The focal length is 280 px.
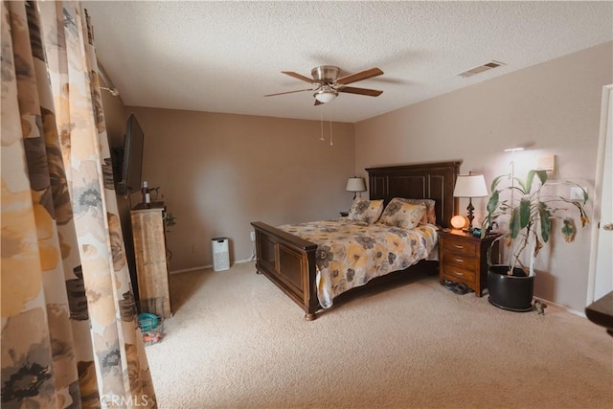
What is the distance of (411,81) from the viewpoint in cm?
333

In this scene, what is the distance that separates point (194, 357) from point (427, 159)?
12.6 feet

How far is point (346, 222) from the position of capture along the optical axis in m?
4.40

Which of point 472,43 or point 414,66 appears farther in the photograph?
point 414,66

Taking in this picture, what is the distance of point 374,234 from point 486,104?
2053 millimetres

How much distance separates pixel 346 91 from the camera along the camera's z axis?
9.93 ft

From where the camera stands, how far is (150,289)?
112 inches

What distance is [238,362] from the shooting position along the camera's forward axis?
2.19 meters

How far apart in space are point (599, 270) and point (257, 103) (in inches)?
168

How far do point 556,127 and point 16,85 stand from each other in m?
3.87

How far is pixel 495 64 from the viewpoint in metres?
2.90

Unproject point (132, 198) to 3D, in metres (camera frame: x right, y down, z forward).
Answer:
(-2.49, -0.08, 4.05)

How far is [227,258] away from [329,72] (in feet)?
10.3

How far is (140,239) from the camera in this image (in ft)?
9.14

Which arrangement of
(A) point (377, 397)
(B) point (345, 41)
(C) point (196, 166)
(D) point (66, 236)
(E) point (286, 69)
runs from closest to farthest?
(D) point (66, 236)
(A) point (377, 397)
(B) point (345, 41)
(E) point (286, 69)
(C) point (196, 166)

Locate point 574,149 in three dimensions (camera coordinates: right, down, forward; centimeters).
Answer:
(256, -52, 270)

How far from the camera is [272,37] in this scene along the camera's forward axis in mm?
2217

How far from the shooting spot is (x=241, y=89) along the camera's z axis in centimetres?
343

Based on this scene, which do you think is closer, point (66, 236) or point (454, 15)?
point (66, 236)

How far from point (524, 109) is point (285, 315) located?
336 centimetres

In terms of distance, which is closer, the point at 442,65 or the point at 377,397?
the point at 377,397

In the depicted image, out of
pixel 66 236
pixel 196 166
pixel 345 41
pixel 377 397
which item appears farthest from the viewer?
pixel 196 166

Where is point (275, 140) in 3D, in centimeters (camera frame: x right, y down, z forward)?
(-55, -114, 502)
